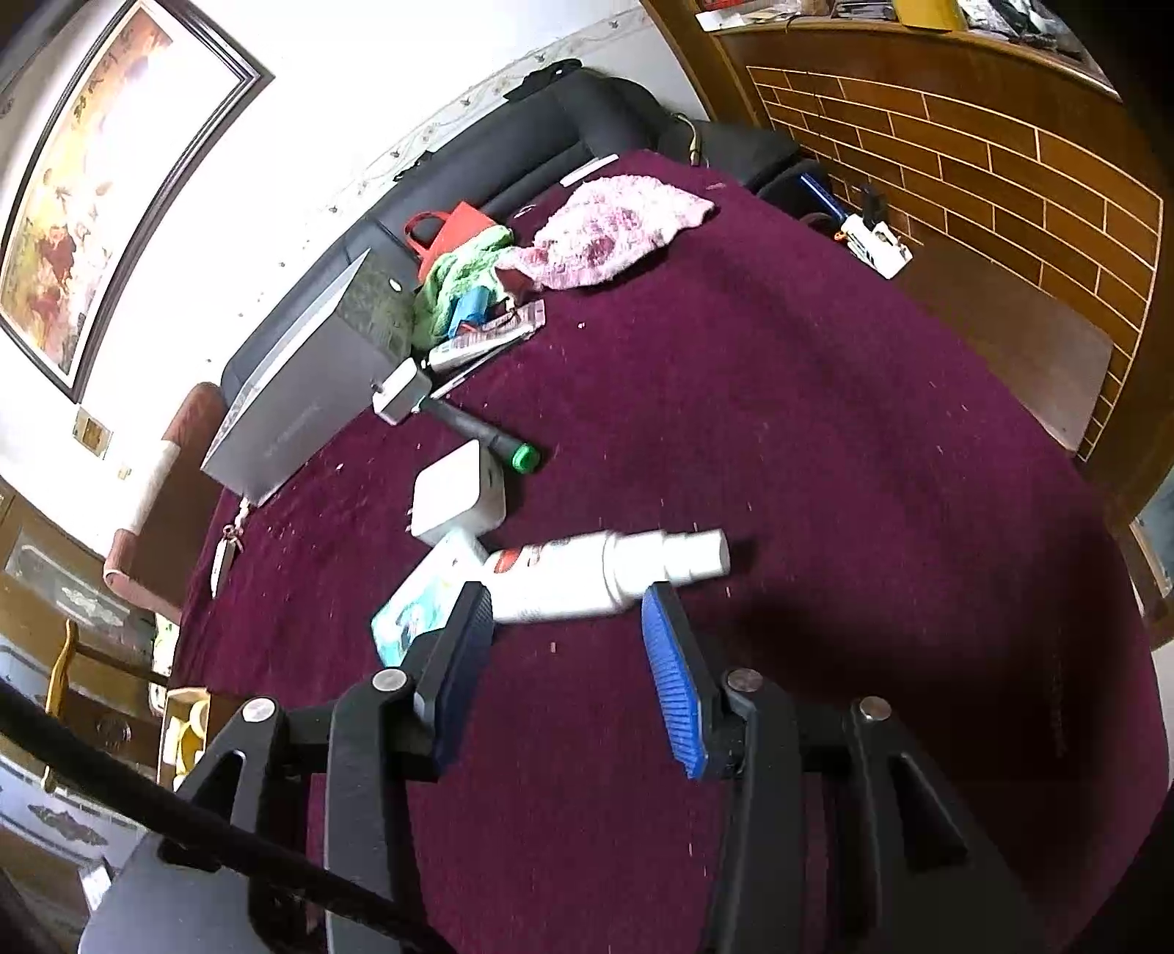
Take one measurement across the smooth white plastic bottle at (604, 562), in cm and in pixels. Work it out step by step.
Real size ≈ 3.0 cm
Edges: (599, 533), (614, 613)
Size in the image = √((614 − 599)² + (613 − 533)²) = 81 px
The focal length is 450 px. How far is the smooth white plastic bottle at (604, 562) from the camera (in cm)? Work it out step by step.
Depth = focal length × real size ÷ size in the image = 450 × 3.0 ÷ 81 = 16.7 cm
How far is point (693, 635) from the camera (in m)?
0.091
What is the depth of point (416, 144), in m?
1.126
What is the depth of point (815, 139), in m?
0.642
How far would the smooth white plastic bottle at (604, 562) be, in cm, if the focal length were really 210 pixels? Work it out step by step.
Depth = focal length × real size ÷ size in the image = 210 × 3.0 ÷ 81 = 7.8 cm
